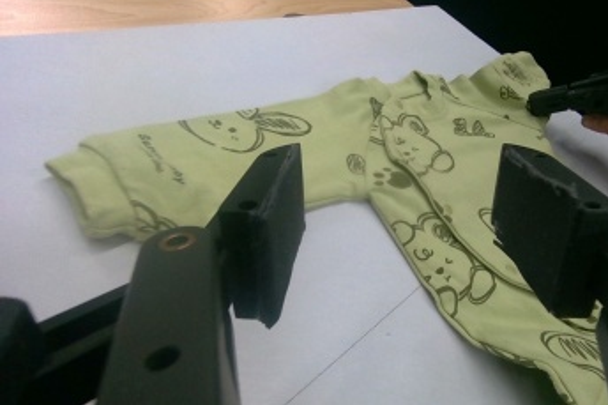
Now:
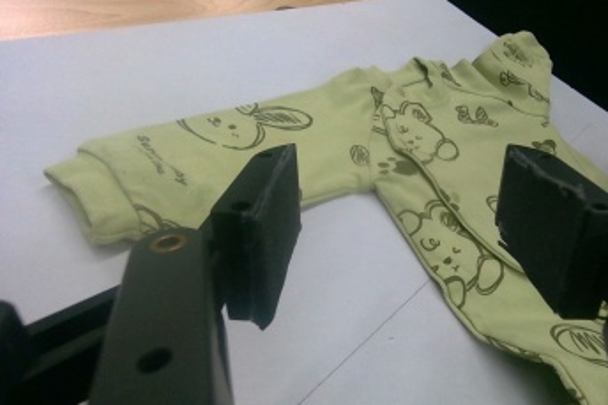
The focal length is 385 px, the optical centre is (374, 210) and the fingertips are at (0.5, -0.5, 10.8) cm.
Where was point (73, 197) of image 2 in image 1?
[72, 190]
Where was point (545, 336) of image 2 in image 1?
[536, 343]
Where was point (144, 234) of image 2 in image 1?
[140, 230]
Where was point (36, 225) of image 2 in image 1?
[34, 216]
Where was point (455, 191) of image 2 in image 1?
[448, 204]
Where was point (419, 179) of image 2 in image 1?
[413, 191]
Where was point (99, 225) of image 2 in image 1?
[96, 219]
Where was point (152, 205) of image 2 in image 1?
[149, 202]
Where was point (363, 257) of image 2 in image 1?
[357, 263]
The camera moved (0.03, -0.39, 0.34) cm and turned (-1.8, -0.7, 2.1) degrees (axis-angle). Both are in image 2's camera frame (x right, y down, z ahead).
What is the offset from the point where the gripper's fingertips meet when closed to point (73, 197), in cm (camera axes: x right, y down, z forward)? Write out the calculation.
In image 1: (72, 190)
Lens distortion: small
Corrected for the turn = (72, 190) rotated by (1.8, 0.7, -2.1) degrees = (78, 189)
Shift in y = 189 - 197 = -8 px, too small to triangulate
Depth by eye ~ 19.1 cm
Right of the camera ~ -15.1 cm
Down from the camera ~ -0.7 cm
From the fingertips = (right, down, depth) - fingertips = (-15.1, -0.7, 19.1) - (0.5, -0.5, 10.8) = (-15.6, -0.2, 8.3) cm
Between the fingers? no
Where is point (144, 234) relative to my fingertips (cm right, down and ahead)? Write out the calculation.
In image 1: (140, 230)
Lens distortion: small
Corrected for the turn = (140, 230) rotated by (1.8, 0.7, -2.1) degrees = (147, 226)
Shift in y = 226 - 234 = -8 px, too small to triangulate
Depth by eye ~ 19.1 cm
Right of the camera = (x - centre x) * depth / focal length = (144 - 374) * 19.1 / 385 = -11.4 cm
Down from the camera = (y - centre y) * depth / focal length = (234 - 210) * 19.1 / 385 = 1.2 cm
From the fingertips = (right, down, depth) - fingertips = (-11.4, 1.2, 19.1) - (0.5, -0.5, 10.8) = (-11.9, 1.7, 8.3) cm
Between the fingers? no
